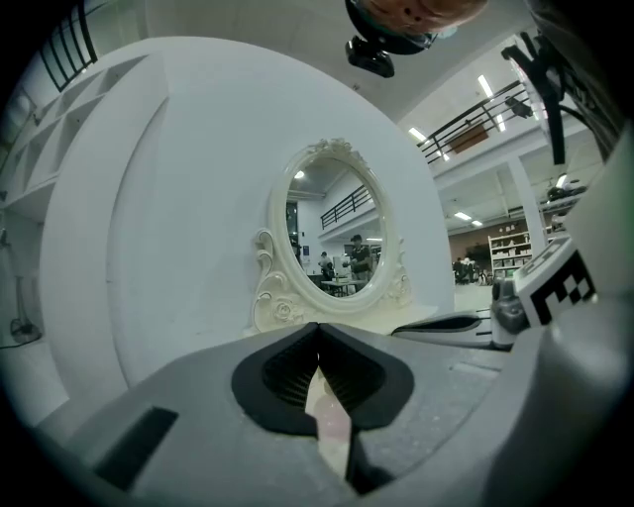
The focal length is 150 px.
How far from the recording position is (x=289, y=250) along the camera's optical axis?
0.427 metres

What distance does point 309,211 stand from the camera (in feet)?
1.711

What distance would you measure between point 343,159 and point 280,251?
0.492 metres

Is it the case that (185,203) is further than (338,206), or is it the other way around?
(338,206)

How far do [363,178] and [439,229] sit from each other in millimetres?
768

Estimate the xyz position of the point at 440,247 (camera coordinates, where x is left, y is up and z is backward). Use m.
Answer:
(-0.872, 0.031, -0.892)

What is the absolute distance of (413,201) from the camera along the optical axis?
80.7 cm

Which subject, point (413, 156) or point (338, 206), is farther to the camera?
point (413, 156)

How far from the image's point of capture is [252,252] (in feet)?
1.404

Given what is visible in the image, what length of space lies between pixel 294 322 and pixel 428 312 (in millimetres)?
529

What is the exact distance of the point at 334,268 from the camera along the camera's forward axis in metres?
0.526

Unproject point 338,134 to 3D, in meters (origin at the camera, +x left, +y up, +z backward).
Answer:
(-0.104, 0.590, -0.636)

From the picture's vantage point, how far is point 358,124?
0.725m

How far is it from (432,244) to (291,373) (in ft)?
3.567

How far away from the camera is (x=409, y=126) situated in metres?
3.173

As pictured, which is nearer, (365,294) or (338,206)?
(365,294)

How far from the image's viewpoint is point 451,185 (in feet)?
8.512

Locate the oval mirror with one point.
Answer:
[335, 234]
